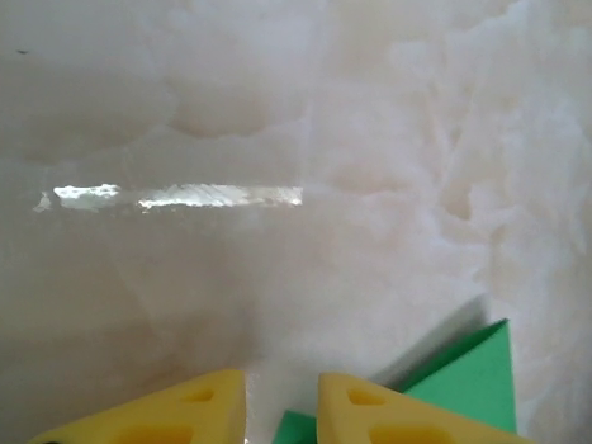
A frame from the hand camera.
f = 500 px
The image puts the spot at pixel <398, 416> at a depth of 7cm.
Between the spot at pixel <416, 443> and the spot at pixel <320, 136>, the nearer to the camera turns out to be the spot at pixel <416, 443>.
Measured from the camera, the spot at pixel <98, 66> is 8cm away.
From the viewpoint of this photo, the spot at pixel <200, 367> is 9cm away.
Seen from the camera, the spot at pixel <501, 388> lies further off than the spot at pixel <374, 213> by about 3cm.
